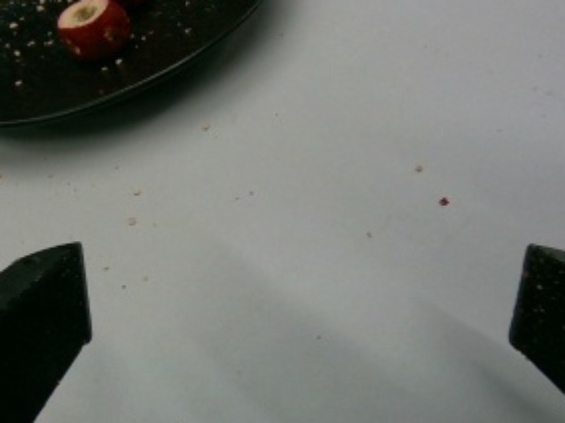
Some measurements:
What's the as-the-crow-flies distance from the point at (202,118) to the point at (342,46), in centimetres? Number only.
7.0
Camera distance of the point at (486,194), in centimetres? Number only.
14.1
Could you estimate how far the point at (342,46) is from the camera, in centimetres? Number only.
19.5
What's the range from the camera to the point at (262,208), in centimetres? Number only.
15.0
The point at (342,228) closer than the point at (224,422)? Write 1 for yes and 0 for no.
0
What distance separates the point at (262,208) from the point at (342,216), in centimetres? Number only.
2.7
